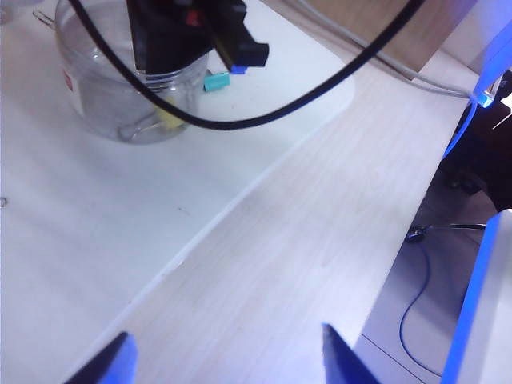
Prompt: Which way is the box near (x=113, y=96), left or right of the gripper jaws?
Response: left

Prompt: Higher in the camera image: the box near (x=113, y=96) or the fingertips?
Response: the box near (x=113, y=96)

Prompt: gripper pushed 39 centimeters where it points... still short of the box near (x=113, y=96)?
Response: no

